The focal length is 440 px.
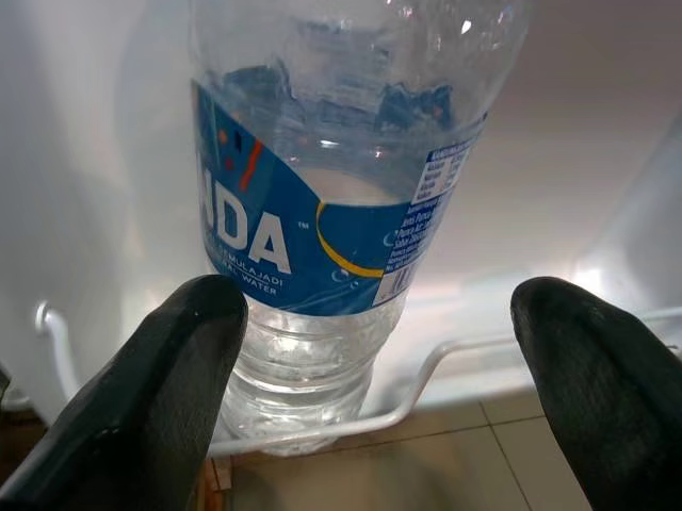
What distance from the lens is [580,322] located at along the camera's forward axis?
0.254 ft

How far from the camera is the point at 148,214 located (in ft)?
0.61

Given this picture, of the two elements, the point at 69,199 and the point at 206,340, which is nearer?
the point at 206,340

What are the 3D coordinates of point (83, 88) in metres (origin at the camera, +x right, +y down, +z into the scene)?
(-0.088, -0.056, 0.146)

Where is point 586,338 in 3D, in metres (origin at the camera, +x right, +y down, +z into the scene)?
(0.042, 0.014, 0.075)

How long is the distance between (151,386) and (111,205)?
140 mm

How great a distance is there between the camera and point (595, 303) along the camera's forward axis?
81 mm

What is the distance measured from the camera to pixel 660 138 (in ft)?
0.74

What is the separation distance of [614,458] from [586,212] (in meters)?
0.22

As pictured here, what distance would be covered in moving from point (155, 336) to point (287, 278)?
4.9 cm

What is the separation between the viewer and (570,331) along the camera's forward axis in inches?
3.10

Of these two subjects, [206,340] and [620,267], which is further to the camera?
[620,267]

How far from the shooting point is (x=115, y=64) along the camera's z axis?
14.3cm

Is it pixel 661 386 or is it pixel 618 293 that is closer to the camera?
pixel 661 386

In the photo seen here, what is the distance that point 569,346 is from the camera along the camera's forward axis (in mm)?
79

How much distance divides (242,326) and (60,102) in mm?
112

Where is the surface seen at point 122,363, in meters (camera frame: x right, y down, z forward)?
(-0.033, 0.016, 0.064)

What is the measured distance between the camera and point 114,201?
17.7 centimetres

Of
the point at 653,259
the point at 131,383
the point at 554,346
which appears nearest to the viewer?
the point at 131,383

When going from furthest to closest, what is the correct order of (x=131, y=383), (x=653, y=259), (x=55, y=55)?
(x=653, y=259), (x=55, y=55), (x=131, y=383)

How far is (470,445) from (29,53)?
36.68 inches

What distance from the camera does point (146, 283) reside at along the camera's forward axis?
20.8 cm
